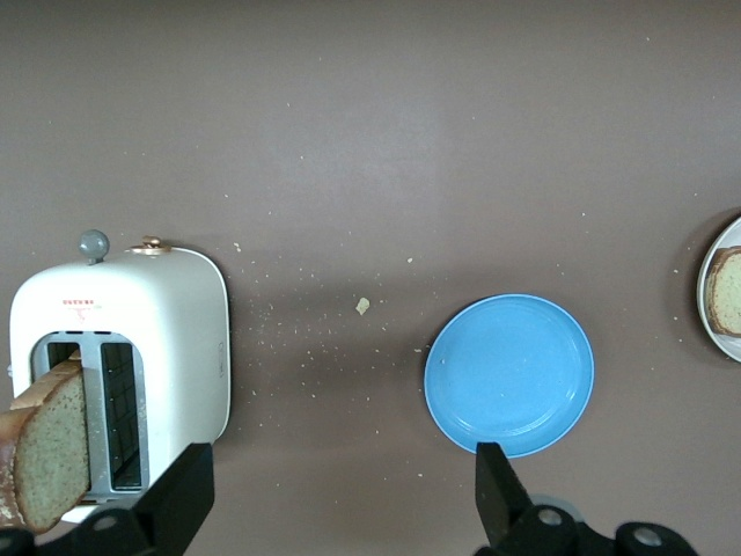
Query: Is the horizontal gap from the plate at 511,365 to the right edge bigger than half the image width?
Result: no
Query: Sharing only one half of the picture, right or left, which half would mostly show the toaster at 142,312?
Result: left
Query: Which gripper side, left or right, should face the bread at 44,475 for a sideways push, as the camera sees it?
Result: left
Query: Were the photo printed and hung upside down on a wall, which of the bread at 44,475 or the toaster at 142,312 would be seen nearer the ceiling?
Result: the bread
